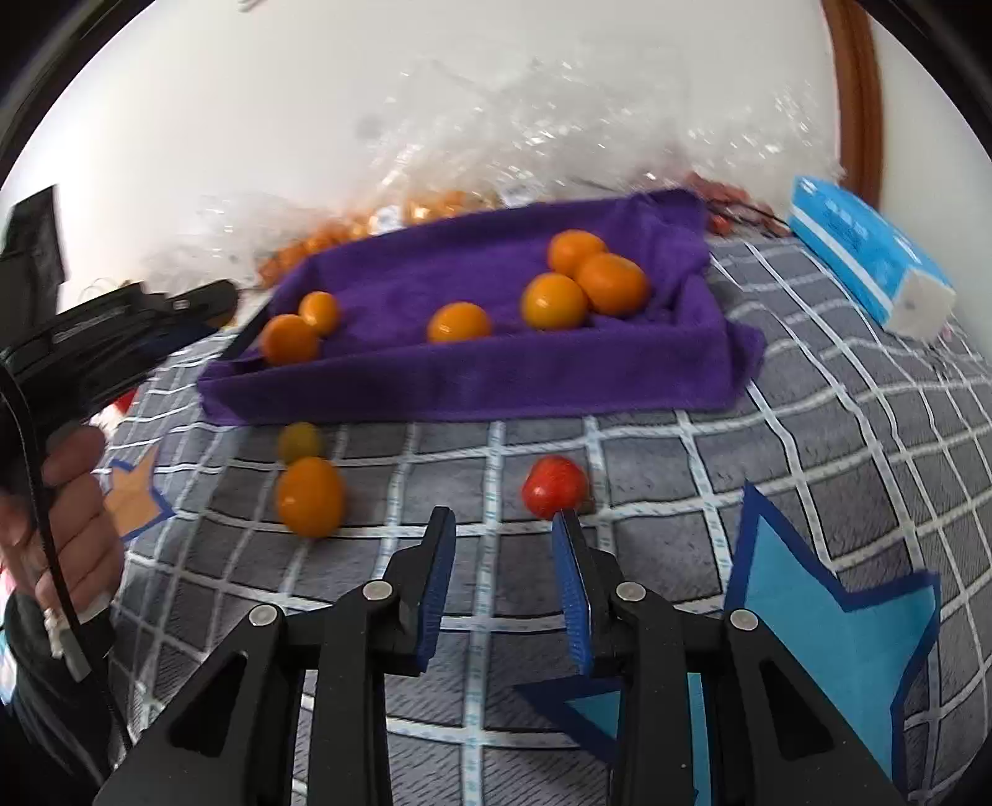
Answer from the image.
### How broad is the red fruit at 556,485? A rough figure will do.
Probably around 2 cm.

### How far does the camera sit from the orange at 311,488? A rough figure will do.
Roughly 14 cm from the viewpoint.

### Can you estimate how far the purple towel at 673,356 is from the orange at 311,488? A rough figure will do.
Estimated: 16 cm.

